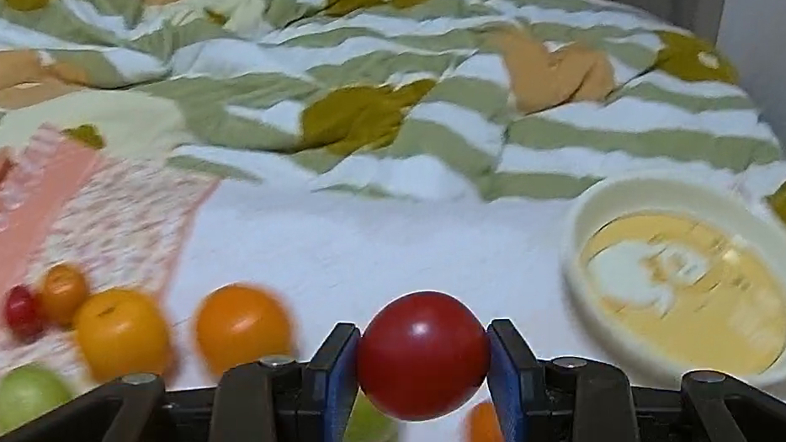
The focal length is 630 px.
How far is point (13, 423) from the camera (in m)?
0.249
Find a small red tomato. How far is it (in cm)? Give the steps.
Location: (422, 359)
Edge pixels: (369, 398), (473, 315)
Size in pixels = sqrt((473 - 369)^2 + (398 - 315)^2) = 133 px
True size ≈ 3.0 cm
Distance = focal length * true size / size in pixels = 630 * 3.0 / 133 = 14.2 cm
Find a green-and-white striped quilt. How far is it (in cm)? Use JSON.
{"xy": [203, 66], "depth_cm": 93.7}
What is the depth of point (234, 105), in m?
0.851
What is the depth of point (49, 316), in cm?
33.4
